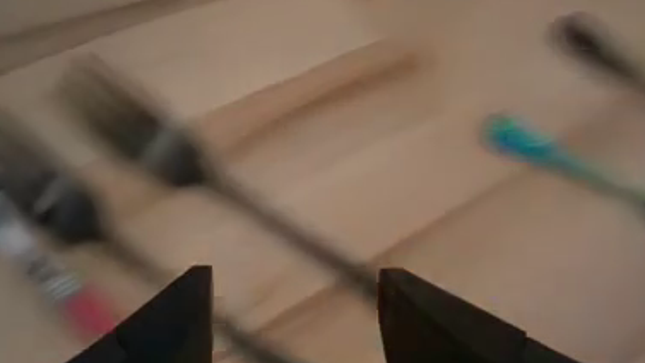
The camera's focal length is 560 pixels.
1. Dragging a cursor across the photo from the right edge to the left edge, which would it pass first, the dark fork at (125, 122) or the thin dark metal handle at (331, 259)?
the thin dark metal handle
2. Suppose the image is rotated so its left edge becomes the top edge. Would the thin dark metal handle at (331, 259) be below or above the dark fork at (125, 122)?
below
